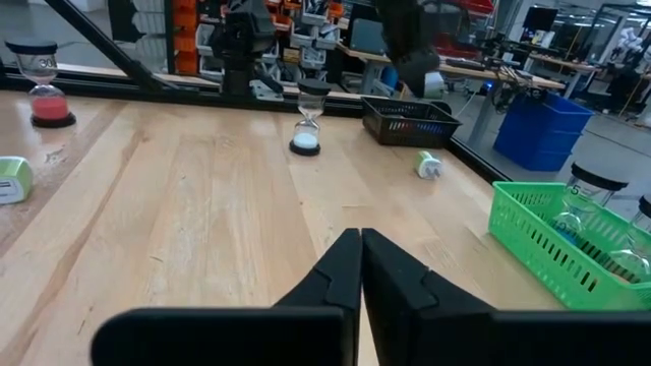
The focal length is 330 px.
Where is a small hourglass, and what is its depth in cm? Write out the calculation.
Position in the image: (35, 51)
Endpoints: (29, 39), (51, 127)
Apparent span = sqrt((51 - 29)**2 + (127 - 39)**2) = 91 px
True span ~ 10.2 cm
Depth = focal length * true span / apparent span = 330 * 10.2 / 91 = 37.0 cm
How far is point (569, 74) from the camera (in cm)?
457.2
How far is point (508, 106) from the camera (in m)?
2.930
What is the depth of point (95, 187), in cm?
32.7
